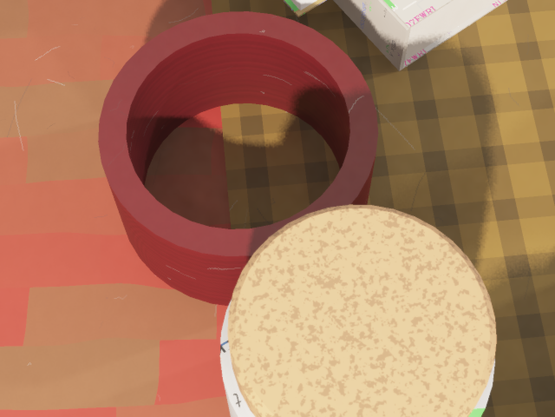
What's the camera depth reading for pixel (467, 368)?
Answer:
24.9 centimetres
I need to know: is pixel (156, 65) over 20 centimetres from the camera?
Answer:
yes
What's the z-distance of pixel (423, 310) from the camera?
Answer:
25.6 centimetres
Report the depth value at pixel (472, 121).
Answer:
39.8 centimetres
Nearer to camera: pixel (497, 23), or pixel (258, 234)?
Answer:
pixel (258, 234)
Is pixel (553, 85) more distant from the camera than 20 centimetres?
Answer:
yes
